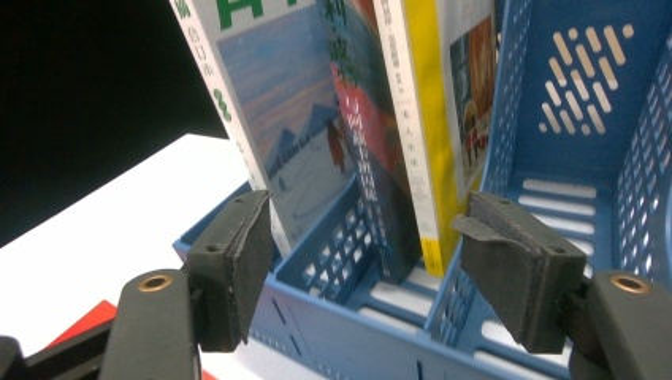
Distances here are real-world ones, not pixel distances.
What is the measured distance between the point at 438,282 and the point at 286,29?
0.704 feet

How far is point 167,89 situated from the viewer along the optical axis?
1.288 metres

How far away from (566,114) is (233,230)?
0.316 meters

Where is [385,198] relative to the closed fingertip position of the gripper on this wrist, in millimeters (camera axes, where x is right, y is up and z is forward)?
(24, 1, 111)

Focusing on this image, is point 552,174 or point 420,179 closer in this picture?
point 420,179

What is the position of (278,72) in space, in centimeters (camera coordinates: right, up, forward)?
(-3.9, 8.2, 23.7)

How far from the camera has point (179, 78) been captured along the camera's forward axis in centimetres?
132.5

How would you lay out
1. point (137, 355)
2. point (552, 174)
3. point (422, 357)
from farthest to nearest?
point (552, 174) → point (422, 357) → point (137, 355)

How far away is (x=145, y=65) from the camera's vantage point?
121.0cm

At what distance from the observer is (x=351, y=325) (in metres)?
0.158

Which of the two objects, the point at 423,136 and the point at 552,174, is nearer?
the point at 423,136

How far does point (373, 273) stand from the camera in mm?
278

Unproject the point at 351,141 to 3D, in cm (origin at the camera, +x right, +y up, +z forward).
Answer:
(0.9, 2.9, 20.2)

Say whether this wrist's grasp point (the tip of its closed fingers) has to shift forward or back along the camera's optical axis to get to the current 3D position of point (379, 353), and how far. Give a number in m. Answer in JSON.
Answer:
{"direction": "forward", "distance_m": 0.048}

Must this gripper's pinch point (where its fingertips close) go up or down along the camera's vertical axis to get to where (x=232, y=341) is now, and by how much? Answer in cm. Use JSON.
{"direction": "down", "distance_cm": 2.6}

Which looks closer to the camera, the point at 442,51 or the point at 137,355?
the point at 137,355

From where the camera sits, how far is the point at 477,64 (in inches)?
9.97

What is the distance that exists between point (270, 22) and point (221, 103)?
63 millimetres

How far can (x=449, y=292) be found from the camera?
0.545 feet

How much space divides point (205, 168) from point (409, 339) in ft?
1.402

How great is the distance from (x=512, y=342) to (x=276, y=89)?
227 mm

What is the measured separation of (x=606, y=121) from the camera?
0.918ft

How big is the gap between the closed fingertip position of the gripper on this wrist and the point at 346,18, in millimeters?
99

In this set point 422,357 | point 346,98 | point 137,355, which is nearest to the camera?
point 137,355

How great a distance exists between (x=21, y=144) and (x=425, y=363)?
1.233 meters

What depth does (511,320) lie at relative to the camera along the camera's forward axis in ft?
0.259

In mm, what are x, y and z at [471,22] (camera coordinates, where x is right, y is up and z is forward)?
(92, 114, 233)
